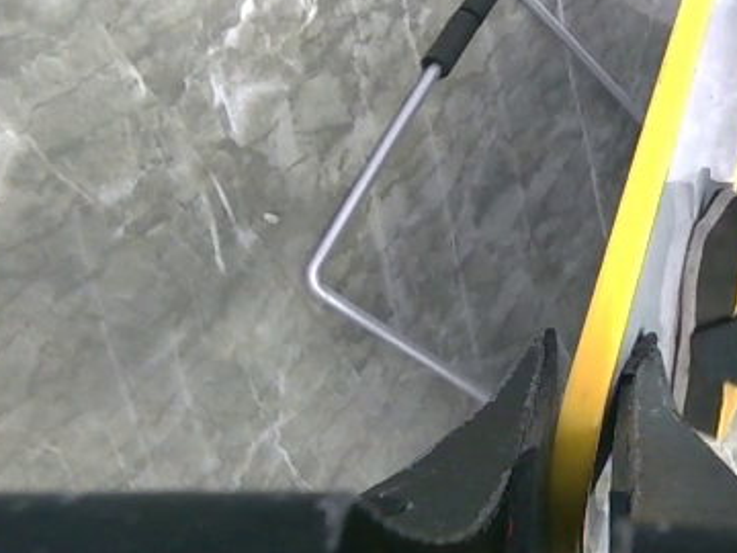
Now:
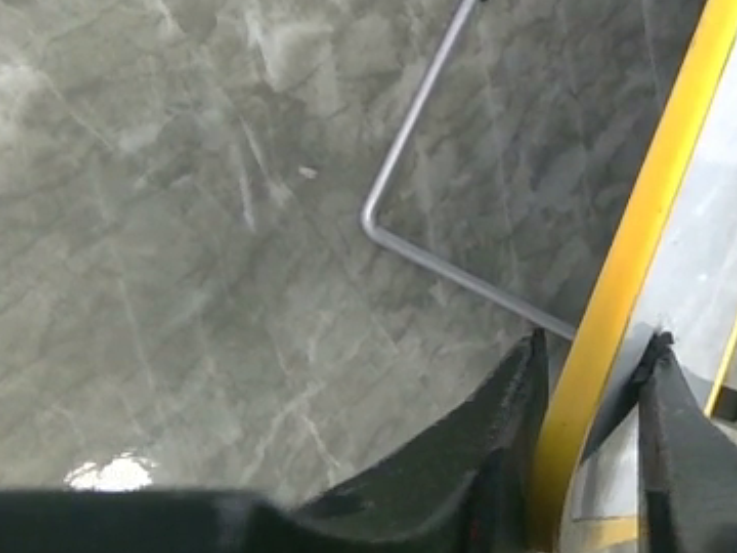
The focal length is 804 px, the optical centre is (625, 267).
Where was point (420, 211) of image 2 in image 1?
[375, 250]
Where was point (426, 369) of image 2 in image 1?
[388, 396]
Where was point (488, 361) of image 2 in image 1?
[444, 386]
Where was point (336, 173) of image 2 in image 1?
[297, 217]
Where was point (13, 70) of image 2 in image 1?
[0, 135]
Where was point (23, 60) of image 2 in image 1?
[10, 125]
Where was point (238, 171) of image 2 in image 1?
[208, 218]
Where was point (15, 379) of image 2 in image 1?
[5, 419]
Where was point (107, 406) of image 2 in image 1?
[92, 441]
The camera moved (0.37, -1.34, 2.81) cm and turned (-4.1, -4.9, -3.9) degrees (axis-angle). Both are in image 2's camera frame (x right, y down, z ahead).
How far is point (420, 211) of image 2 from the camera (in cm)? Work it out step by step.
Match in image 1: (375, 250)
Lens distortion: small
With the camera's turn undone = (375, 250) rotated by (4.1, 4.9, 3.9) degrees = (451, 179)
Disparity in y = 179 − 211 = -32 px
Pixels from centre = 179 − 267 = -88 px
Depth = (focal length × move down − pixels from centre × move ahead) / disparity = (804 × (-1.34) − (-88) × 2.81) / (-32) = (-1077.36 − (-247.28)) / (-32) = -830.08 / (-32) = 25.9 cm
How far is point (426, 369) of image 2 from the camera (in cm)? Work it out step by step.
Match in image 1: (388, 396)
Lens distortion: small
With the camera's turn undone = (388, 396) rotated by (4.1, 4.9, 3.9) degrees = (457, 322)
Disparity in y = 322 − 369 = -47 px
Pixels from centre = 322 − 267 = 55 px
Depth = (focal length × move down − pixels from centre × move ahead) / disparity = (804 × (-1.34) − 55 × 2.81) / (-47) = (-1077.36 − 154.55) / (-47) = -1231.91 / (-47) = 26.2 cm
